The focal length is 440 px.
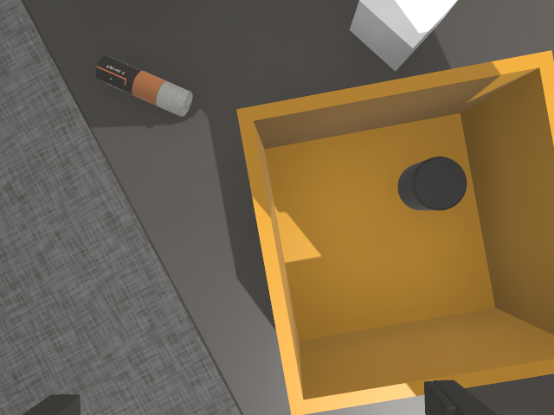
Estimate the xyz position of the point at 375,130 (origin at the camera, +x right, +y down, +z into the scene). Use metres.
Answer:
(0.053, -0.042, 0.238)

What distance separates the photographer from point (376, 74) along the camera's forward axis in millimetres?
242

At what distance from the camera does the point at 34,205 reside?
3.135 ft

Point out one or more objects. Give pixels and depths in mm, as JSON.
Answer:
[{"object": "bin", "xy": [408, 265], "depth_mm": 237}, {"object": "cylinder", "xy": [433, 184], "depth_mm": 207}, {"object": "battery", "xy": [144, 86], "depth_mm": 231}, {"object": "block", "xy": [402, 15], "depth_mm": 208}]

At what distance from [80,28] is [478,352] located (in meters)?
0.257

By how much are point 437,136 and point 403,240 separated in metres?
0.059

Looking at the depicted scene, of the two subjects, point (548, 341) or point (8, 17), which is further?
point (8, 17)

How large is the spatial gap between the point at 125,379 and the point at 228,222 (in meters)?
0.847

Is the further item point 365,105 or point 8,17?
point 8,17

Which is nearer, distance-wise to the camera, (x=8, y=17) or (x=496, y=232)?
(x=496, y=232)

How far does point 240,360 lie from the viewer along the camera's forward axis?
0.795 ft

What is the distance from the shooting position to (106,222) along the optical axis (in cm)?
95.1

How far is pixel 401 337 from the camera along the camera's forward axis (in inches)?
8.44

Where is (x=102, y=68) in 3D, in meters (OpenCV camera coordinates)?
(-0.091, -0.073, 0.231)

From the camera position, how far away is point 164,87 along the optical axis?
0.231m

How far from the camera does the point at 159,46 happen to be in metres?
0.245

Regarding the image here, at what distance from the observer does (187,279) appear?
0.243 metres
